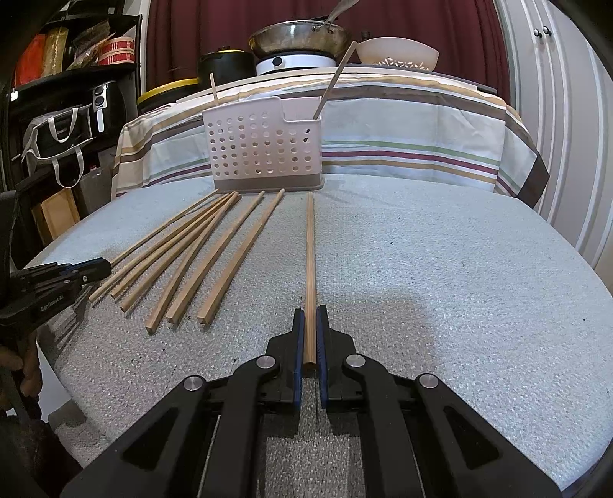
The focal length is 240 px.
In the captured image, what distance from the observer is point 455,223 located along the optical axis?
232 millimetres

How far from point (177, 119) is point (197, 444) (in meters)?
0.745

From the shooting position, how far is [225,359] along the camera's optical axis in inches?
4.48

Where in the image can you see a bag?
(57, 130)

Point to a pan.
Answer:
[299,36]

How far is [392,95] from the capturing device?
0.382 m

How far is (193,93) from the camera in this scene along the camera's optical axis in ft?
2.203

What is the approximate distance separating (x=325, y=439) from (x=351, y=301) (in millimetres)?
87

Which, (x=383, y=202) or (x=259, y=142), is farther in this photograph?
(x=259, y=142)

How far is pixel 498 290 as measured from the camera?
13.8cm

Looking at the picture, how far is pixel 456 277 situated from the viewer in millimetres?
156

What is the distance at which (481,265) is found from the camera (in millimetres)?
165

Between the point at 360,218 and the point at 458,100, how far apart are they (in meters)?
0.405

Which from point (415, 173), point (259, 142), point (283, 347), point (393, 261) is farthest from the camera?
point (415, 173)

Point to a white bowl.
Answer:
(396,53)

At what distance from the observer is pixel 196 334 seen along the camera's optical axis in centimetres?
12.8

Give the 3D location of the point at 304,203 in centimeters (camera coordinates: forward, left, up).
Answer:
(29.2, 0.5, 6.9)

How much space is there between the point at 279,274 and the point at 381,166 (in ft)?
1.353

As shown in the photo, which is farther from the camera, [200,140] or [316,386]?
[200,140]

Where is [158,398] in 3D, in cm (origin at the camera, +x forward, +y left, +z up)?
(8.9, 8.0, -7.5)
